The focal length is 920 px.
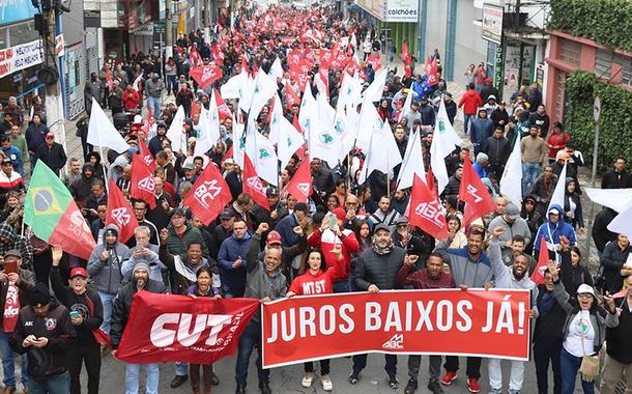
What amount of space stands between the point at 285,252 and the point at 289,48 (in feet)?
96.8

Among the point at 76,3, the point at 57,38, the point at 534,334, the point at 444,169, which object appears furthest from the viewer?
the point at 76,3

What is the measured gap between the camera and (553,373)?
870 centimetres

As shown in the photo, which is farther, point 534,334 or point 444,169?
point 444,169

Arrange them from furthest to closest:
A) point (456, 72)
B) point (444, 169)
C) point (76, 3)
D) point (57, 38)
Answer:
point (456, 72) → point (76, 3) → point (57, 38) → point (444, 169)

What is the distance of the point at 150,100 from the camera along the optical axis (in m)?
25.0

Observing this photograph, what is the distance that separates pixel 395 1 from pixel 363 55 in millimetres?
4658

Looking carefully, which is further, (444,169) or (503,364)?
(444,169)

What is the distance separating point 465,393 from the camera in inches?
350

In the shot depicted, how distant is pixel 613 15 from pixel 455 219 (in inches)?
424

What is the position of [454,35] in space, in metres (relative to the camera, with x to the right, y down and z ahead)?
(6.33, -7.37, 42.00)

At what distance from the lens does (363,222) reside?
10.0 m

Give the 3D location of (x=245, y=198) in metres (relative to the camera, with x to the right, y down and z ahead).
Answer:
(-0.84, 0.02, 10.84)

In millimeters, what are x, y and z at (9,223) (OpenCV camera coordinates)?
(-3551, 306, 10648)

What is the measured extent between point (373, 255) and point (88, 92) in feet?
54.9

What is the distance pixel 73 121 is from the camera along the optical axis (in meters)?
27.6

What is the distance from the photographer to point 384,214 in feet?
36.9

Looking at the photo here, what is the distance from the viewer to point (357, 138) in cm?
1497

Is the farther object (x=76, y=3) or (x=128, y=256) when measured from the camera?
(x=76, y=3)

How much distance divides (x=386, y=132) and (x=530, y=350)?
5.02 m

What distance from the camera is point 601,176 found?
19656mm

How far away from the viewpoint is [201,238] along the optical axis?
9.73 meters

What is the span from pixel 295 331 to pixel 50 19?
11348 mm
